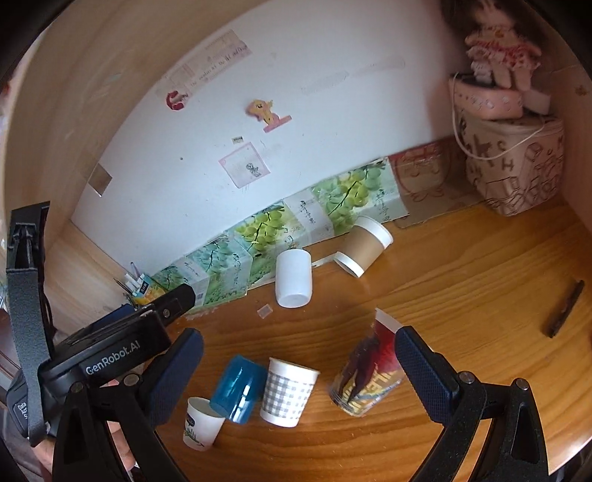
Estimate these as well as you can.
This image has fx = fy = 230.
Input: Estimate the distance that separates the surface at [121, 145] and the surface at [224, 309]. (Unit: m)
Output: Around 0.426 metres.
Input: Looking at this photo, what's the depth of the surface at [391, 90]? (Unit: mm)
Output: Around 287 millimetres.
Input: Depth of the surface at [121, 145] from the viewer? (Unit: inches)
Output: Around 13.1 inches.
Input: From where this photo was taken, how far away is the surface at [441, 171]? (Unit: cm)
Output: Around 37.7 centimetres.
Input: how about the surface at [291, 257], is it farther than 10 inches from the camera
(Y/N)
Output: Y.
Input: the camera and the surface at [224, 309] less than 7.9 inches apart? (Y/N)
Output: N.
